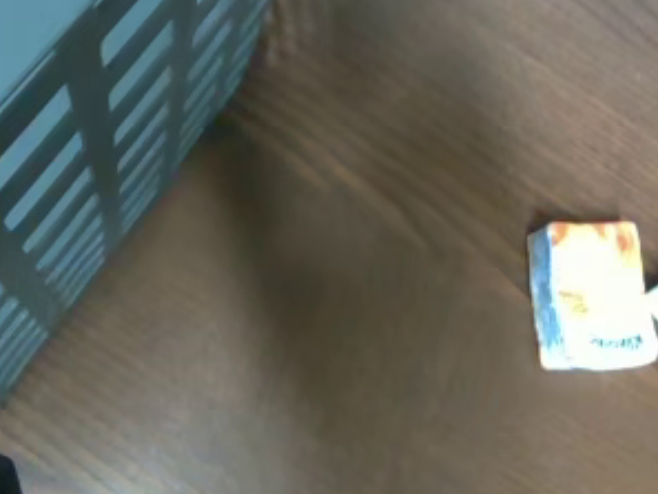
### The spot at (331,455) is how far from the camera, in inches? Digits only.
13.5

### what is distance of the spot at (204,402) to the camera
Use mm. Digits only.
340

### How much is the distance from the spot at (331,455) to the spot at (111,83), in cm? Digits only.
22.6

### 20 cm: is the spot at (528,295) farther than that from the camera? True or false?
True.

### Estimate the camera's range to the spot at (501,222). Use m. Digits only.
0.392

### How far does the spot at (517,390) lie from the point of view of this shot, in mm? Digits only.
368

